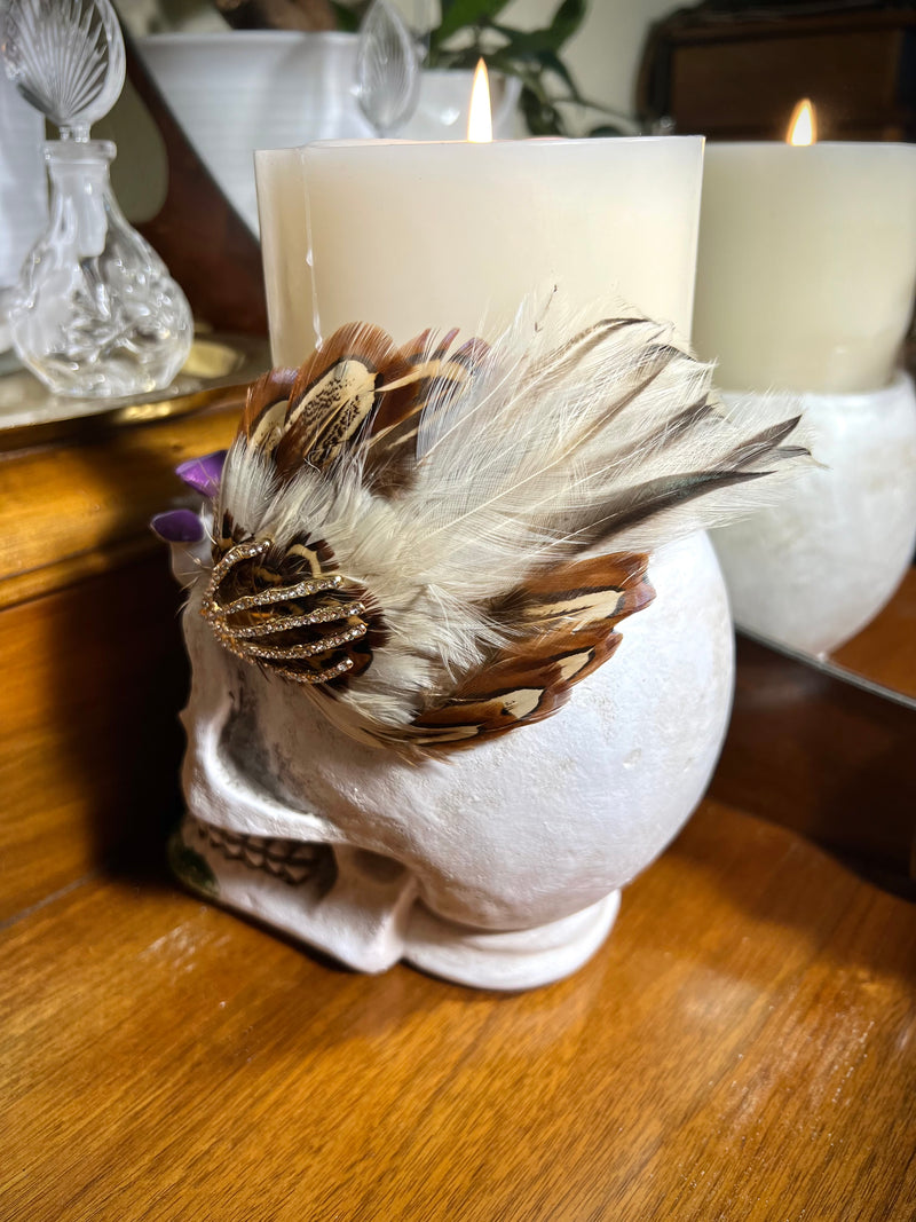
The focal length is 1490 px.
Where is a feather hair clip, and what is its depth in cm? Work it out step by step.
Position in the image: (465, 515)
Edges: (206, 619), (792, 423)
Size in the image = sqrt((792 - 206)**2 + (619 - 423)**2) = 618 px
Physical size ~ 13.9 cm
Depth = focal length * physical size / size in the image = 1490 * 13.9 / 618 = 33.5 cm
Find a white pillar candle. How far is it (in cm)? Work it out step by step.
Position in the image: (472, 233)
Edges: (262, 247), (695, 214)
Size in the image = sqrt((695 - 262)**2 + (247 - 214)**2) = 434 px
Physical size ~ 10.4 cm
Depth = focal length * physical size / size in the image = 1490 * 10.4 / 434 = 35.7 cm
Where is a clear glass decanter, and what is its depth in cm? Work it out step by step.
Position in the image: (95, 290)
Edges: (66, 141), (117, 393)
Size in the image = sqrt((117 - 66)**2 + (393 - 141)**2) = 257 px
Physical size ~ 7.7 cm
Depth = focal length * physical size / size in the image = 1490 * 7.7 / 257 = 44.6 cm
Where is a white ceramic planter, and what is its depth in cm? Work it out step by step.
Position in the image: (462, 814)
Edges: (179, 862), (720, 741)
Size in the image = sqrt((720 - 179)**2 + (862 - 741)**2) = 554 px
Physical size ~ 14.5 cm
Depth = focal length * physical size / size in the image = 1490 * 14.5 / 554 = 39.0 cm
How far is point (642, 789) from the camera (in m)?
0.378
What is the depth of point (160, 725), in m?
0.475
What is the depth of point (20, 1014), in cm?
41.2
